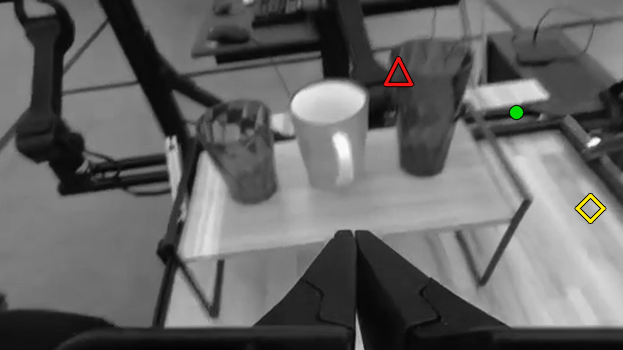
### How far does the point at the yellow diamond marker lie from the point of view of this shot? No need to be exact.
631mm

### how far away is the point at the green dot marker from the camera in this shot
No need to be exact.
817mm

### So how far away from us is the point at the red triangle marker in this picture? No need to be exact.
445mm

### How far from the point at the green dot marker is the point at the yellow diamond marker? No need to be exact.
266mm

